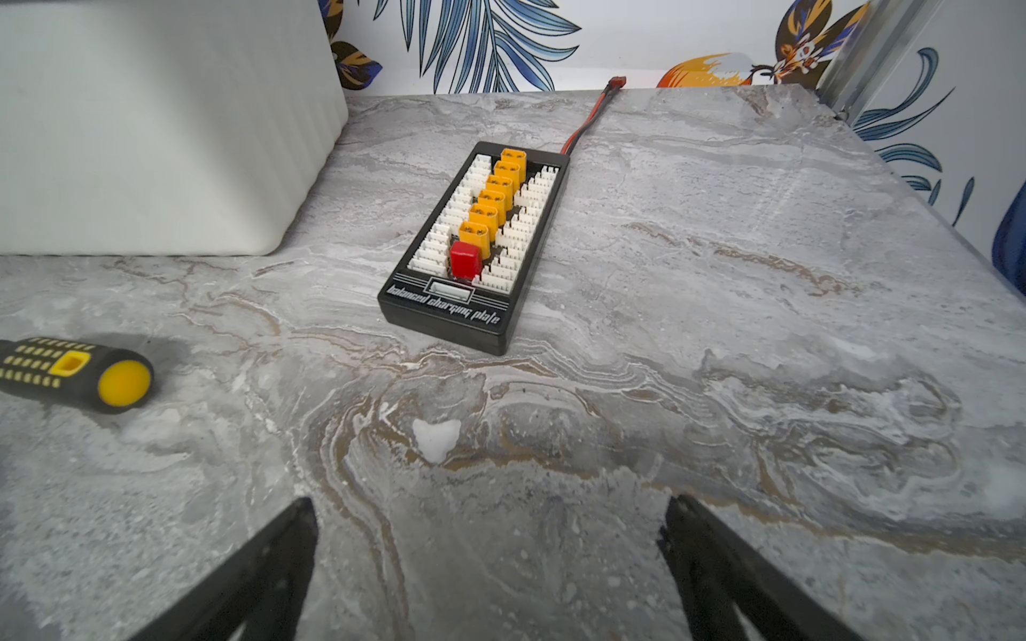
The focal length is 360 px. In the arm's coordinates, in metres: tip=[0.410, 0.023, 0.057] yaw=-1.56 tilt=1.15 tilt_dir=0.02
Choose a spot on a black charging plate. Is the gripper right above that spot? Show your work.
Black charging plate: at (477, 250)
Where the gripper would land: (501, 547)
Offset right in the image ≈ -0.013 m
Offset up in the image ≈ 0.119 m
Image right, in the arm's axes = (cos(yaw), sin(yaw)) = (cos(-1.56), sin(-1.56)) = (0.011, -1.000)
Image up, in the arm's axes = (-sin(yaw), cos(yaw)) = (1.000, 0.011)
Move = offset right · image right + offset up · image up = -0.013 · (0.011, -1.000) + 0.119 · (1.000, 0.011) = (0.119, 0.014) m
Goal = tip + move = (0.410, 0.023) + (0.119, 0.014) = (0.529, 0.037) m
Length of the move = √(0.119² + 0.014²) = 0.120 m
Lined up (within 0.02 m)? 0.120 ≥ 0.02, so no
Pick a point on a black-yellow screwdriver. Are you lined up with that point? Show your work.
Black-yellow screwdriver: at (72, 372)
Where the gripper would land: (501, 547)
Offset right in the image ≈ -0.175 m
Offset up in the image ≈ 0.052 m
Image right, in the arm's axes = (cos(yaw), sin(yaw)) = (cos(-1.56), sin(-1.56)) = (0.011, -1.000)
Image up, in the arm's axes = (-sin(yaw), cos(yaw)) = (1.000, 0.011)
Move = offset right · image right + offset up · image up = -0.175 · (0.011, -1.000) + 0.052 · (1.000, 0.011) = (0.050, 0.176) m
Goal = tip + move = (0.410, 0.023) + (0.050, 0.176) = (0.460, 0.199) m
Length of the move = √(0.050² + 0.176²) = 0.183 m
Lined up (within 0.02 m)? 0.183 ≥ 0.02, so no
